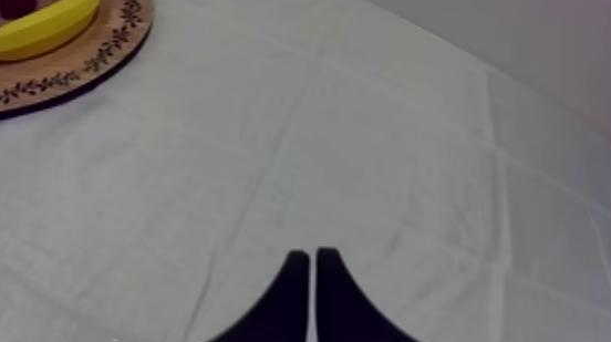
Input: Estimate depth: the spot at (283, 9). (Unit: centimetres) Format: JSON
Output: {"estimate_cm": 52.1}
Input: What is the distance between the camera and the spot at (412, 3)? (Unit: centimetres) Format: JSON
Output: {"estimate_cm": 57.5}
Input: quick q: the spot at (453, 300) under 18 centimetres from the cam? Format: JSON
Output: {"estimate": false}
